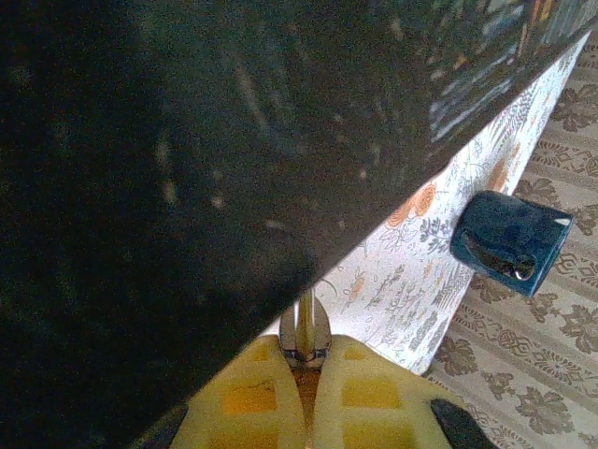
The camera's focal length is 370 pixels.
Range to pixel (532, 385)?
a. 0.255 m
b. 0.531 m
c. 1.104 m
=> b
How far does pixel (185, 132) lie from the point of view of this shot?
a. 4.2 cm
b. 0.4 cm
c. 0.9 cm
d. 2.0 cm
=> a
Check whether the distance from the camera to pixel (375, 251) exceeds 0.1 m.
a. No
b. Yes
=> b
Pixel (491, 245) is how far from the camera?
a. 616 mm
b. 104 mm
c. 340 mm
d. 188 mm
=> c
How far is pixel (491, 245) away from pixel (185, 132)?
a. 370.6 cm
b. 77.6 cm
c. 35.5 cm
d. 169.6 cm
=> c
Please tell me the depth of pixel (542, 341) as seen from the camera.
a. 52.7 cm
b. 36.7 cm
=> a
